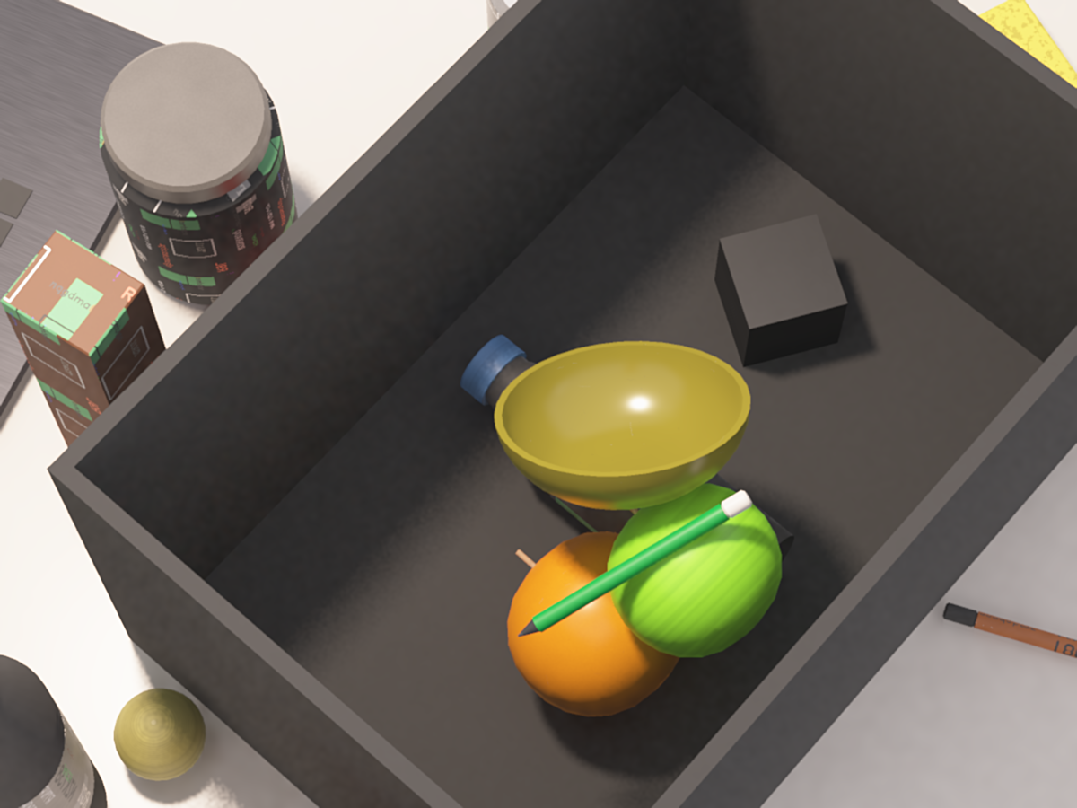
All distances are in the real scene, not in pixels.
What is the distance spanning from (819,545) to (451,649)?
172mm

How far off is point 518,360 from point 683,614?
19.2cm

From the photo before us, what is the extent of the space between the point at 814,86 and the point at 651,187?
4.42 inches

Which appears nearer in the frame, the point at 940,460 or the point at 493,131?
the point at 493,131

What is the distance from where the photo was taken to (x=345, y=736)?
1020 millimetres

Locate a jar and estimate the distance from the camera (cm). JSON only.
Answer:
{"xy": [196, 167], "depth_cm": 120.3}

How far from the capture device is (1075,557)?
4.151 feet

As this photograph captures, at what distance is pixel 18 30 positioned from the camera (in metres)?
1.352

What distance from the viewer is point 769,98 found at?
1.293 m

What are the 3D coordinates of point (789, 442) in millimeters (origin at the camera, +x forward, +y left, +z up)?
(1283, -114, -17)

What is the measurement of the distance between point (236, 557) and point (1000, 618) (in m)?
0.342

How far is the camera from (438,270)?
1.238 metres

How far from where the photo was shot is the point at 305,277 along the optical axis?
3.652 feet

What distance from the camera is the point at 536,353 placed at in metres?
1.300

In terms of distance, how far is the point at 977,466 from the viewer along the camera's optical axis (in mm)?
1047

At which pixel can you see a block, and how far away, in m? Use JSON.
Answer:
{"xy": [780, 290], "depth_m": 1.261}

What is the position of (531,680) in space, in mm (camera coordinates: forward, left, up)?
(1186, 3, -117)

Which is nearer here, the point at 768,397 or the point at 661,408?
the point at 661,408

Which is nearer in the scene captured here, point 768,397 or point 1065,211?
point 1065,211
